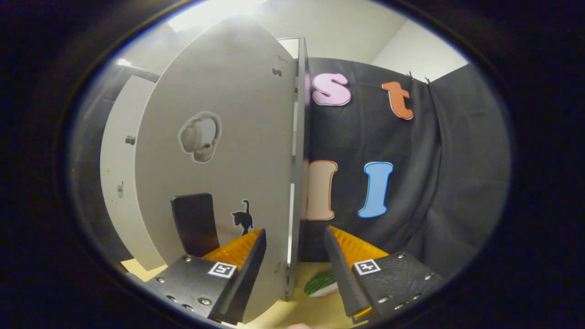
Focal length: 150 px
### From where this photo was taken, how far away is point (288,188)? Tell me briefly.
That's 28.7cm.

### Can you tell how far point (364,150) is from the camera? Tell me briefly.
It's 62.0cm away.

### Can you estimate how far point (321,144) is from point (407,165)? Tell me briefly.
Just about 49.1cm.

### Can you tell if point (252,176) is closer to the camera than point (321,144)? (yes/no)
Yes

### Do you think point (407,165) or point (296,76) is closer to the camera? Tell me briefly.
Should be point (296,76).

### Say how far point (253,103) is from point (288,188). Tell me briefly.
Somewhere around 18.7cm.

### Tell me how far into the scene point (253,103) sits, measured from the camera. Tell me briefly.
I'd estimate 17.5cm.

